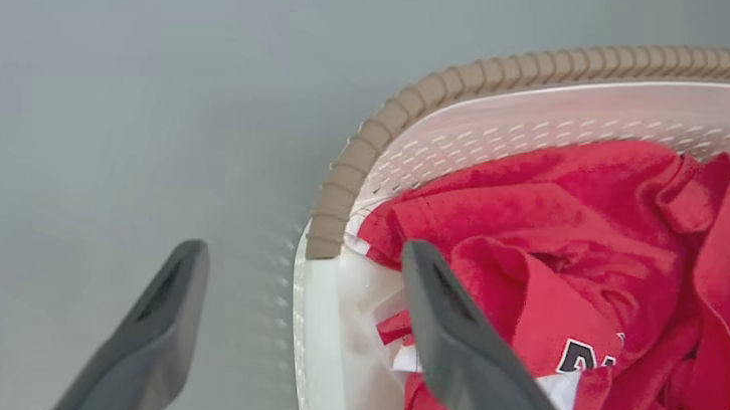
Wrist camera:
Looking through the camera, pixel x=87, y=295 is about 24.4cm away.
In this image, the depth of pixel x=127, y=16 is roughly 27.0cm.
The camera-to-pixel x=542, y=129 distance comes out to 21.8cm.
